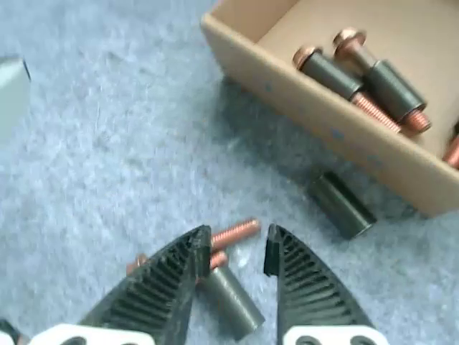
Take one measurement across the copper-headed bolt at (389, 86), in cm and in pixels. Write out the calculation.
Actual size ≈ 7.4 cm
Edges: (339, 32), (428, 128)
Size in the image = √((428 − 339)² + (128 − 32)²) = 131 px
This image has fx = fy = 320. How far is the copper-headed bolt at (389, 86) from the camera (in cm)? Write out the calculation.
Distance = focal length × actual size / size in the image = 320 × 7.4 / 131 = 18.1 cm
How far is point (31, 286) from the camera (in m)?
0.195
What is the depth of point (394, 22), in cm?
20.4
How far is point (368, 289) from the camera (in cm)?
15.8
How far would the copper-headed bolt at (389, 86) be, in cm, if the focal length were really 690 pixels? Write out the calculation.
Distance = focal length × actual size / size in the image = 690 × 7.4 / 131 = 39.0 cm
